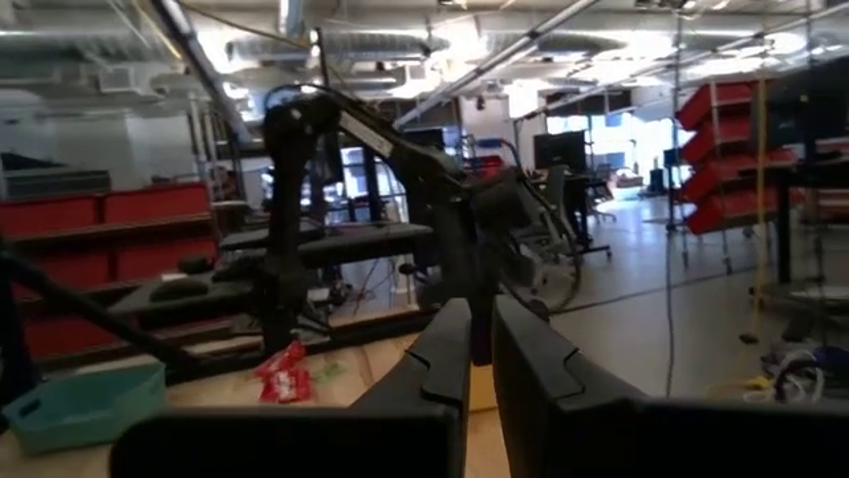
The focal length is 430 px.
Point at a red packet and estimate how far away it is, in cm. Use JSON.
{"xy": [289, 356], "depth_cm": 65.6}
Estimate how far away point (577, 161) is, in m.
4.100
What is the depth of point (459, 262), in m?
0.497
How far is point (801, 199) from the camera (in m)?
3.224
